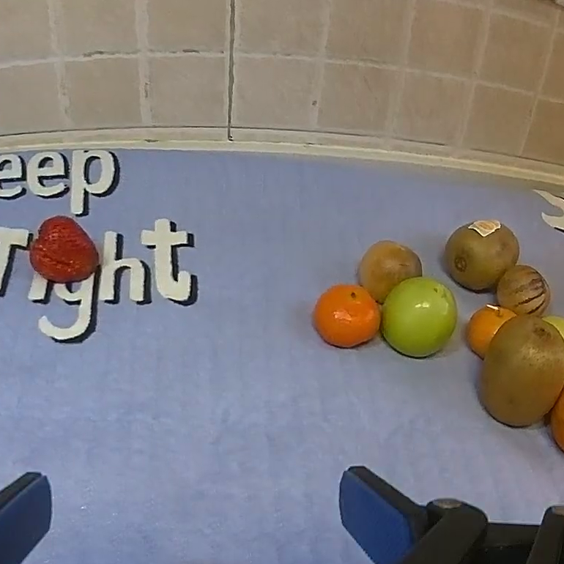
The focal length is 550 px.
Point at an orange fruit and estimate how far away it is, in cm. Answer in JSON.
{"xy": [344, 311], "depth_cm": 32.6}
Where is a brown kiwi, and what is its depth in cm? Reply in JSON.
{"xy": [527, 360], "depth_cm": 26.8}
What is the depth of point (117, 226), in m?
0.415
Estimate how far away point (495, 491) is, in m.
0.268
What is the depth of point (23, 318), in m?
0.346
